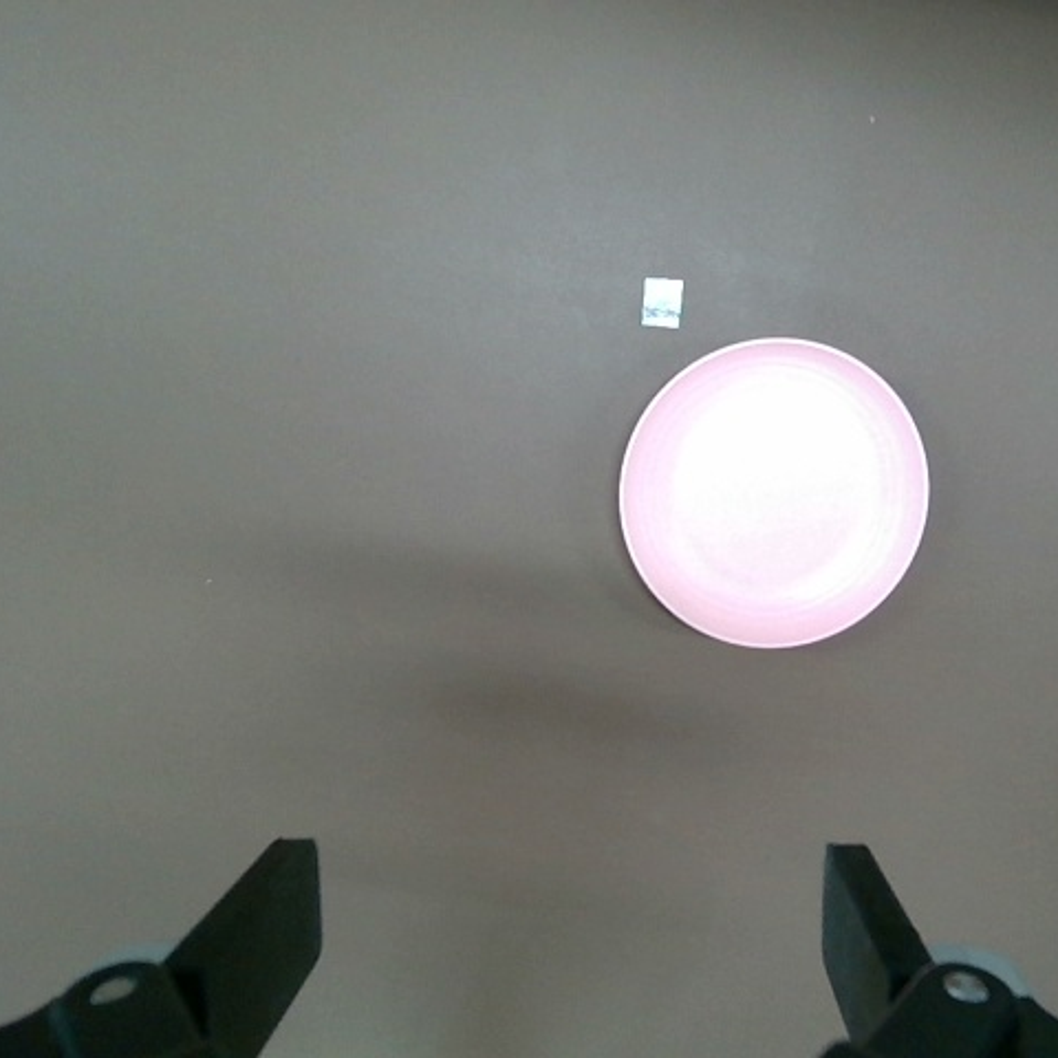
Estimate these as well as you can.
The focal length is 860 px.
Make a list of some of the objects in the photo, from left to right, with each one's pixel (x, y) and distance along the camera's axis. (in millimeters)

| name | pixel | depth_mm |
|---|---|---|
| small white sticker | [662, 305] | 548 |
| pink plate | [774, 492] | 562 |

